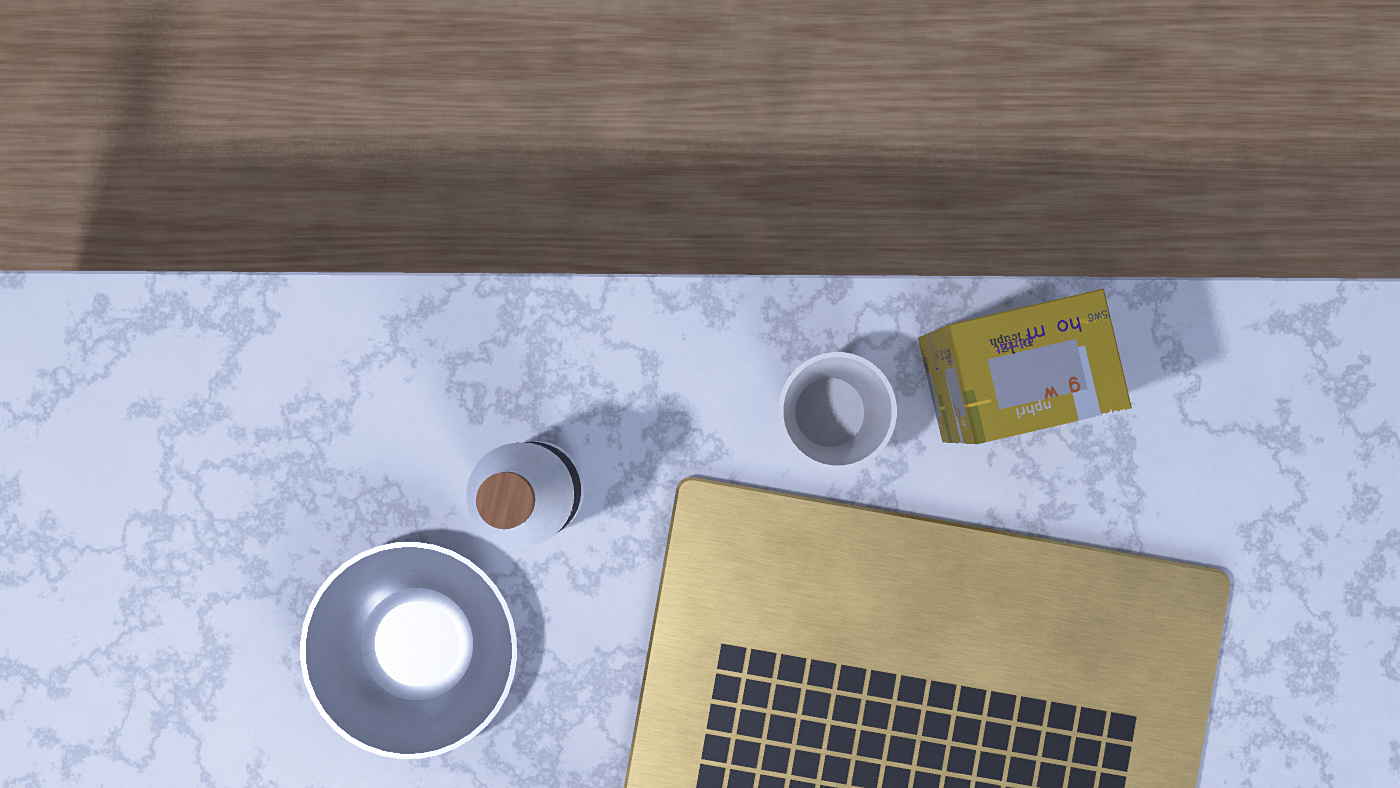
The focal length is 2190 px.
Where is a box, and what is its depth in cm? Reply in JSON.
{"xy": [1025, 369], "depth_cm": 120.8}
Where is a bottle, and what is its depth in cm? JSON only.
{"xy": [524, 493], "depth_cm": 115.3}
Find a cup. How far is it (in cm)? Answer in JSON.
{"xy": [837, 411], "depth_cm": 138.0}
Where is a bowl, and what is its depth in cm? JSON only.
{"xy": [408, 650], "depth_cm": 137.8}
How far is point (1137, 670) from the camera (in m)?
1.370
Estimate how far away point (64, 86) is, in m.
2.221
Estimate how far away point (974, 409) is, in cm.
120.7
